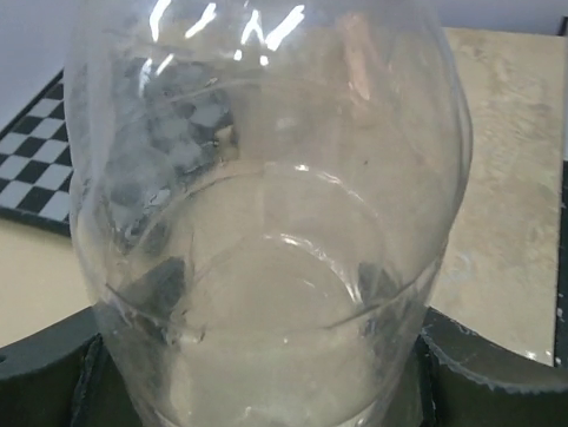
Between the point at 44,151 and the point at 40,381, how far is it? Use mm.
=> Around 592 mm.
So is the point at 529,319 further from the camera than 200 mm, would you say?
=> Yep.
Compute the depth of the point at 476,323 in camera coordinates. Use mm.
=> It's 387 mm away.
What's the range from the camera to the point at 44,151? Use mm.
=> Depth: 586 mm.
